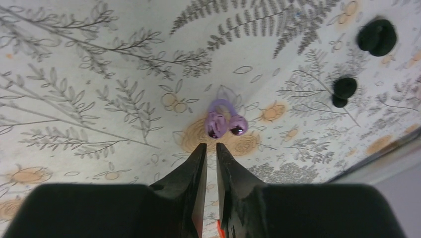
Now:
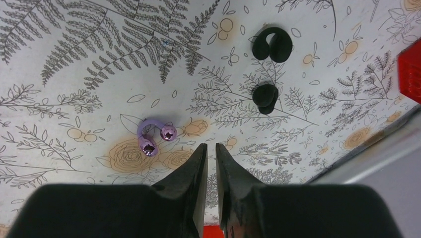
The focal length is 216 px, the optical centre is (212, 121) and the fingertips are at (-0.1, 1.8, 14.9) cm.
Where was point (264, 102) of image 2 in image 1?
[347, 94]
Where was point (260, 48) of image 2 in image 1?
[372, 37]
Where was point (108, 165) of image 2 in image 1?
[179, 143]
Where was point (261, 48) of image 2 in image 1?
[373, 38]
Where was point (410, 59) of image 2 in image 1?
out of view
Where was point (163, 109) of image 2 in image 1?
[258, 87]
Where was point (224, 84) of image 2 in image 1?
[318, 70]
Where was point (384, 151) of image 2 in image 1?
[394, 162]
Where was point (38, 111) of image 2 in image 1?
[149, 66]
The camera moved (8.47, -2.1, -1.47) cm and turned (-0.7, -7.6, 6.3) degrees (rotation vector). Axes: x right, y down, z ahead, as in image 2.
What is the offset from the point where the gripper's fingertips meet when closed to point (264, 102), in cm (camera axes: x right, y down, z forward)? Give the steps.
In image 1: (347, 94)
Lens distortion: small
Without the rotation = (347, 94) rotated by (0.7, 7.6, -6.3) degrees = (387, 71)
Shift in x = 387 − 264 = 123 px
Pixels from centre = 387 − 212 = 175 px
Depth = (focal length × move right − pixels from centre × move ahead) / shift = (216 × 8.47 − 175 × (-1.47)) / 123 = (1829.52 − (-257.25)) / 123 = 2086.77 / 123 = 17.0 cm
Right of the camera = (x − centre x) × depth / focal length = (264 − 212) × 17.0 / 216 = 4.1 cm
Down from the camera = (y − centre y) × depth / focal length = (102 − 121) × 17.0 / 216 = -1.5 cm
From the fingertips = (right, down, depth) − fingertips = (4.1, -1.5, 17.0) − (-0.1, 1.8, 14.9) = (4.2, -3.3, 2.1) cm
Between the fingers? no
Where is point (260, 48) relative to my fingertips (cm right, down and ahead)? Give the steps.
In image 1: (372, 37)
Lens distortion: small
Without the rotation = (372, 37) rotated by (0.7, 7.6, -6.3) degrees = (410, 3)
Shift in x = 410 − 260 = 150 px
Pixels from centre = 410 − 212 = 198 px
Depth = (focal length × move right − pixels from centre × move ahead) / shift = (216 × 8.47 − 198 × (-1.47)) / 150 = (1829.52 − (-291.06)) / 150 = 2120.58 / 150 = 14.1 cm
Right of the camera = (x − centre x) × depth / focal length = (260 − 212) × 14.1 / 216 = 3.1 cm
Down from the camera = (y − centre y) × depth / focal length = (48 − 121) × 14.1 / 216 = -4.8 cm
From the fingertips = (right, down, depth) − fingertips = (3.1, -4.8, 14.1) − (-0.1, 1.8, 14.9) = (3.2, -6.6, -0.8) cm
Between the fingers? no
